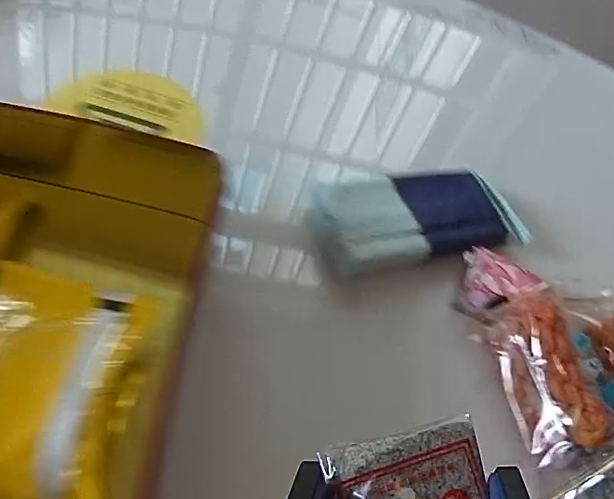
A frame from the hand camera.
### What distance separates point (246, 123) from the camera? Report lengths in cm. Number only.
33.5

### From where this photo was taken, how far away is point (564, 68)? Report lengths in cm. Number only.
51.4

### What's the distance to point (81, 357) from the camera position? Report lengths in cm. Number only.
20.0

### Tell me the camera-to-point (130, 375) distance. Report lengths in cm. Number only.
21.1

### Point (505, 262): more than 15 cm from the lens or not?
Yes.

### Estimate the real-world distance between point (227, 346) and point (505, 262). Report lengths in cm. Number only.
14.8

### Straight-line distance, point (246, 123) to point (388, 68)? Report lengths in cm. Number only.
13.8

